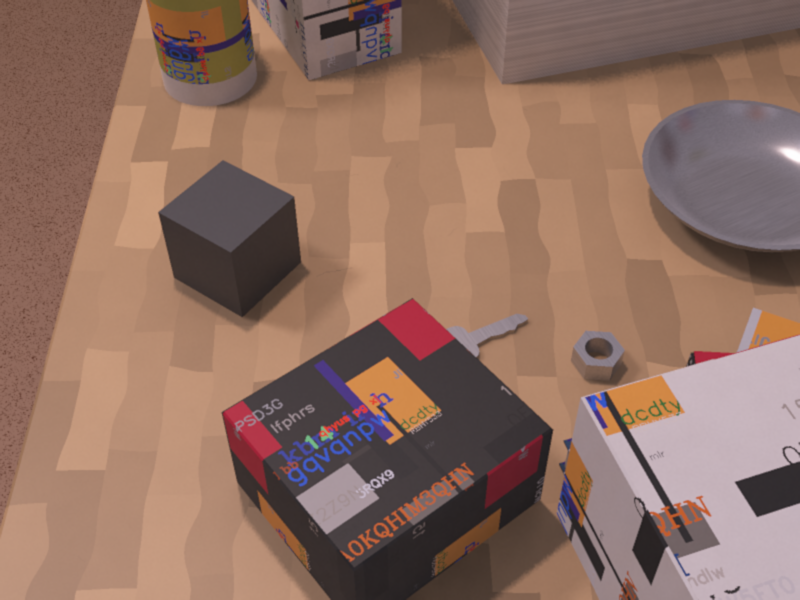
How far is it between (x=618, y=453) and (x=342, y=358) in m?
0.145

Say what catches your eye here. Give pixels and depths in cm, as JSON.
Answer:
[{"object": "cube", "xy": [231, 237], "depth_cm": 46.0}, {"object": "nut", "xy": [601, 346], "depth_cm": 46.8}]

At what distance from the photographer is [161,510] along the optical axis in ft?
1.376

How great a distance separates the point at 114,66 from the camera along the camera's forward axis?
1.799 metres

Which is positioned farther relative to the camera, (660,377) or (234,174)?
(234,174)

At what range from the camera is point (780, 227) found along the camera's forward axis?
1.698 feet

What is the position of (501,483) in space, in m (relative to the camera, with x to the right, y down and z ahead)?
(0.037, 0.066, 0.384)

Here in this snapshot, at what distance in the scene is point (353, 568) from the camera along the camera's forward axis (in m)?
0.348

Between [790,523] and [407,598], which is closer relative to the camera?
[790,523]

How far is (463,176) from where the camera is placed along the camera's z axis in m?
0.549

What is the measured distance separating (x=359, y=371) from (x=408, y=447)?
0.128ft

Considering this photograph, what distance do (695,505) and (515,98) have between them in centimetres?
35.6

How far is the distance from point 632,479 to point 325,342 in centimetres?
21.8

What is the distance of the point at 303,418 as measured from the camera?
0.387 meters

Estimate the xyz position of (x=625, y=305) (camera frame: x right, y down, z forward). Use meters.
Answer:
(0.104, 0.003, 0.490)

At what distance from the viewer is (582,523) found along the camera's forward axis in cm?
32.7

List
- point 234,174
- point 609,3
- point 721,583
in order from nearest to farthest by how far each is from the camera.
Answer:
point 721,583, point 234,174, point 609,3

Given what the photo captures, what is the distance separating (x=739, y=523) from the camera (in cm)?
27.3
